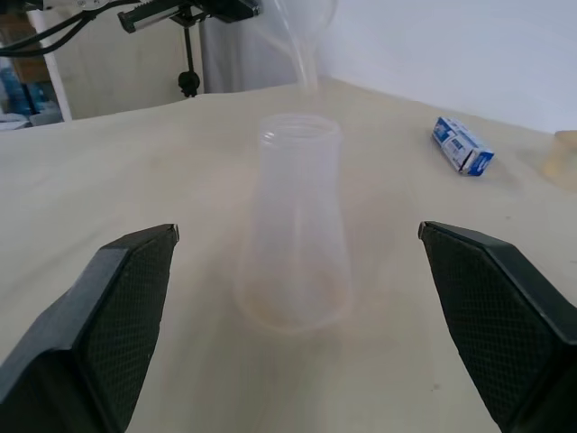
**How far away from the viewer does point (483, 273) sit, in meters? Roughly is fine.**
0.07 meters

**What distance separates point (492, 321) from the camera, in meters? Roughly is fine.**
0.07 meters

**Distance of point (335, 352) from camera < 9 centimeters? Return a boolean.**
false

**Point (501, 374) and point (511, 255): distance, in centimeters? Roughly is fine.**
2 centimeters

